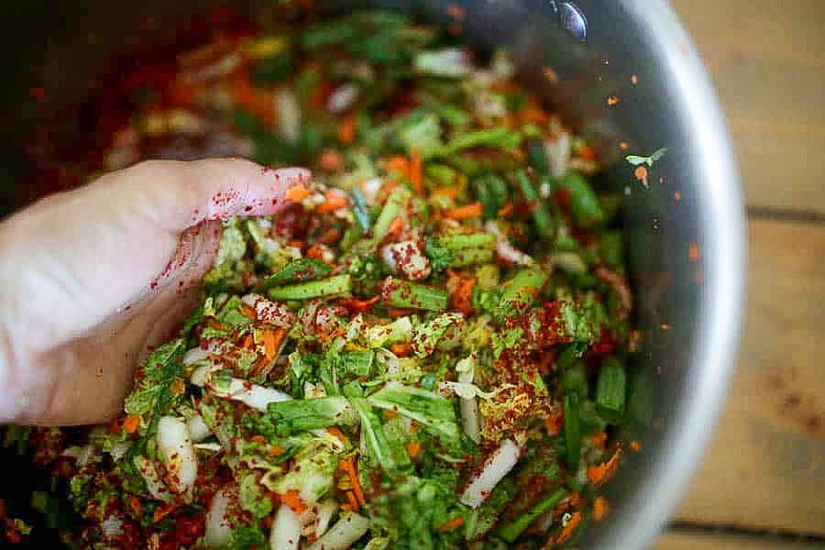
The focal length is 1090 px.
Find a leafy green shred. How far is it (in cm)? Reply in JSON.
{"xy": [155, 379], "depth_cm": 35.3}
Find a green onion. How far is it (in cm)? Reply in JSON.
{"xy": [313, 289], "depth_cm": 35.8}
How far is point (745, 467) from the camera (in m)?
0.405
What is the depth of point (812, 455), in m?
0.405
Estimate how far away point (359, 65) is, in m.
0.446
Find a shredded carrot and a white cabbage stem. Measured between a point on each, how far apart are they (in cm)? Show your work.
Shredded carrot: at (353, 478), depth ≈ 34.7 cm
White cabbage stem: at (177, 453), depth ≈ 34.5 cm
Gap across the image ≈ 5.6 cm
Depth gap = 34.7 - 34.5 = 0.2 cm
Distance = sqrt(gap across the image^2 + depth gap^2) = sqrt(5.6^2 + 0.2^2) = 5.6 cm
